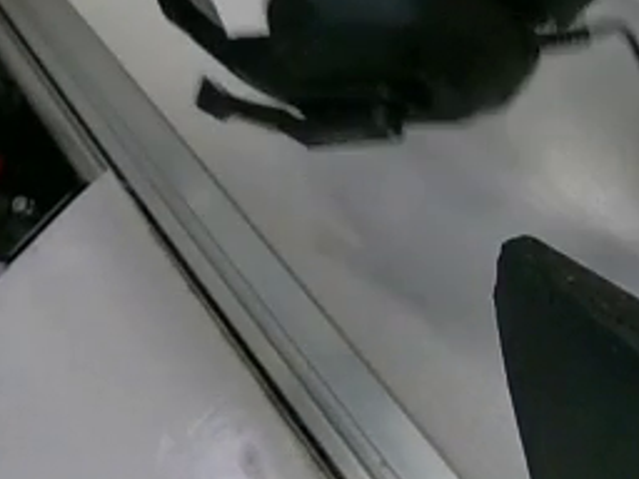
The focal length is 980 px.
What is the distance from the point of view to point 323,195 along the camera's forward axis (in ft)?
1.572

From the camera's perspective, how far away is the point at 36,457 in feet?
1.640

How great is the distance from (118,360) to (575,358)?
0.404 metres

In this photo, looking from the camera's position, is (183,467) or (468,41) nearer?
(468,41)

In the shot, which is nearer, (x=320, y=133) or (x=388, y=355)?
(x=320, y=133)

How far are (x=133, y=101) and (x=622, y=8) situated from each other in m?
0.272

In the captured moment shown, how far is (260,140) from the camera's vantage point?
1.665 ft

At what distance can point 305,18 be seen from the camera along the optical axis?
311 mm

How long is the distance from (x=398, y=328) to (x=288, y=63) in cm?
15.5

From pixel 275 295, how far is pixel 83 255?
12.2cm

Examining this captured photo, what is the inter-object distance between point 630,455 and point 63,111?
523mm

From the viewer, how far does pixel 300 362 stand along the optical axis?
1.489 ft

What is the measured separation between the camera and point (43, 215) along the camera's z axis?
0.552 meters

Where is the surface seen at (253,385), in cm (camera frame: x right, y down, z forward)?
(-3.1, 6.6, 45.8)

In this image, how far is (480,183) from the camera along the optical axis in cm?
44.4

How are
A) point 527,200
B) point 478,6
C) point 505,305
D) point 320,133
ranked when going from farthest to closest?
1. point 527,200
2. point 320,133
3. point 478,6
4. point 505,305

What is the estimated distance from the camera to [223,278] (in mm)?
489

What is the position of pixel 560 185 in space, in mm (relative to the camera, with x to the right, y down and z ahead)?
(102, -24, 426)

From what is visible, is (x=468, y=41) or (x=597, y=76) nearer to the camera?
(x=468, y=41)

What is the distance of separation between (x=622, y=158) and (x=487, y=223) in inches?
2.45

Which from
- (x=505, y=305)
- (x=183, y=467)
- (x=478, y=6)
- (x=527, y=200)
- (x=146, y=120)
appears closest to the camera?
(x=505, y=305)

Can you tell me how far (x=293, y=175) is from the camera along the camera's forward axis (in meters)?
0.490

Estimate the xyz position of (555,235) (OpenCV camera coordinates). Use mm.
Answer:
(98, -2, 420)
